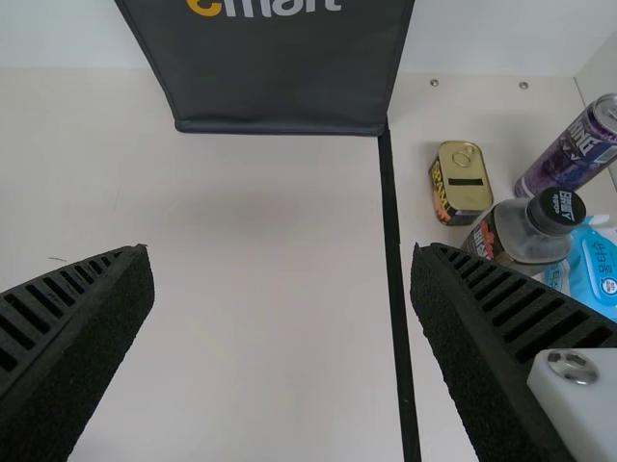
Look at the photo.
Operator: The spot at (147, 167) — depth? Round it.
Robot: 52cm
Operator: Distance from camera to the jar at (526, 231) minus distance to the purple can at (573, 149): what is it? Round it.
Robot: -7cm
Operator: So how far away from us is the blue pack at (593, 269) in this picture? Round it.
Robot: 37cm
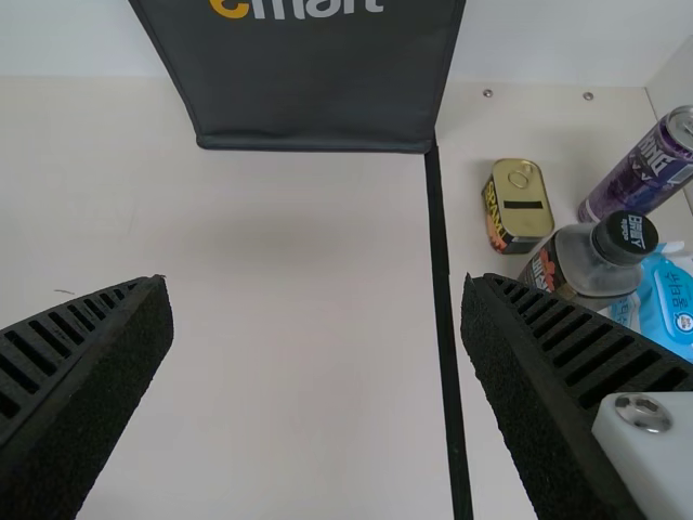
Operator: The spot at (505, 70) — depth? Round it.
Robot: 58cm
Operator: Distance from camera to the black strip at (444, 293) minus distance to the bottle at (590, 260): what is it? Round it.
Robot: 12cm
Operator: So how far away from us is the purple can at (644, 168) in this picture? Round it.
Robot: 41cm
